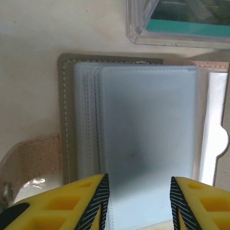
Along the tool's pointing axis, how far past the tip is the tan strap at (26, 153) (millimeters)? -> About 10 millimeters
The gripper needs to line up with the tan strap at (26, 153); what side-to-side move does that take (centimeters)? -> 5.9 centimeters left
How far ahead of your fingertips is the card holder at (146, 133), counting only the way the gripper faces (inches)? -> About 0.8 inches
